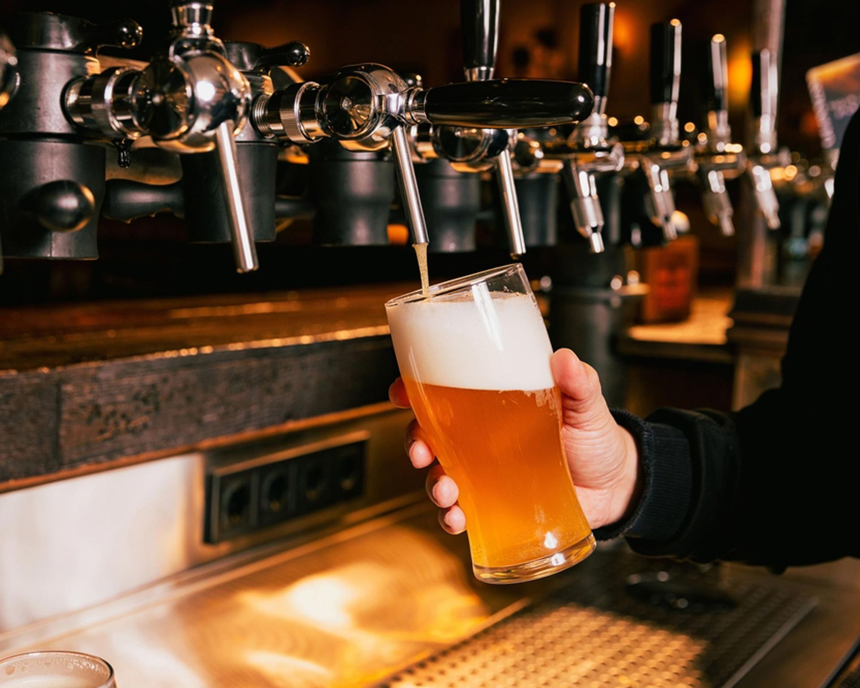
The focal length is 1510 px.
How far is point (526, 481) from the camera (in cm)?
86.1
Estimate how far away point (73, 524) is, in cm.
107.6
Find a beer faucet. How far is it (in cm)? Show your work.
Position in the image: (403, 107)
Edge pixels: (254, 119), (591, 104)
Span in pixels = √((591 − 254)² + (119 − 104)²) = 337 px
Actual span ≈ 16.2 cm
Depth = focal length × actual span ÷ span in pixels = 1510 × 16.2 ÷ 337 = 72.6 cm
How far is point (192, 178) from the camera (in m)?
0.773
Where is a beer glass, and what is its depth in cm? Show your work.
Position in the image: (494, 419)
Edge pixels: (450, 282), (543, 576)
Span in pixels = √((543 − 450)² + (576 − 282)²) = 308 px
Actual span ≈ 17.3 cm
Depth = focal length × actual span ÷ span in pixels = 1510 × 17.3 ÷ 308 = 84.8 cm
